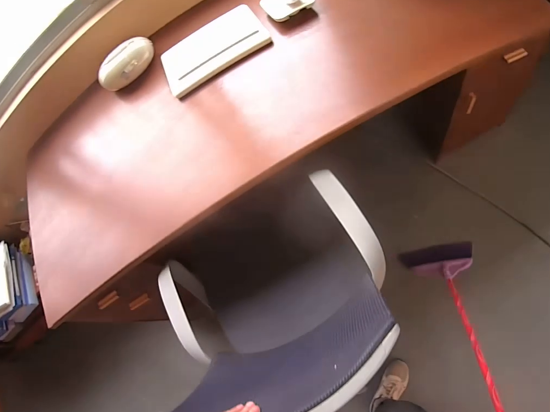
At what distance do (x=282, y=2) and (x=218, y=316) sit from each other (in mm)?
965

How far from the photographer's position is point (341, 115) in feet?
2.543

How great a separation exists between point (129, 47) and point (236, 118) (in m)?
0.491

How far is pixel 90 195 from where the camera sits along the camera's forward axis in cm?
93.5

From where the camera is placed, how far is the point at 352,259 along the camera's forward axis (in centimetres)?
73.2

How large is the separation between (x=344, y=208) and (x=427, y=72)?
402mm

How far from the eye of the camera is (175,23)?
3.428ft

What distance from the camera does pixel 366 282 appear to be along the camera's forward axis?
70.7 centimetres

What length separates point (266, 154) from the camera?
80.9 cm

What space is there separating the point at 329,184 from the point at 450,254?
33.19 inches

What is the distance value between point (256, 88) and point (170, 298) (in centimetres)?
59.7

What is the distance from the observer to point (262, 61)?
2.910 feet

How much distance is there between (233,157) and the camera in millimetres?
831

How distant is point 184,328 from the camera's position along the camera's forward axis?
797 millimetres

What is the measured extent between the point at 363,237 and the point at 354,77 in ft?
1.318

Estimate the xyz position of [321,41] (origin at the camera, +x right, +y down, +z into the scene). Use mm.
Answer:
(118, -468, 857)

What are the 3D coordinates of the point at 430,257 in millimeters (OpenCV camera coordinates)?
(665, 217, 1320)

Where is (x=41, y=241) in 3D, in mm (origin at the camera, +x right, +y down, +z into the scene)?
(-849, 107, 984)
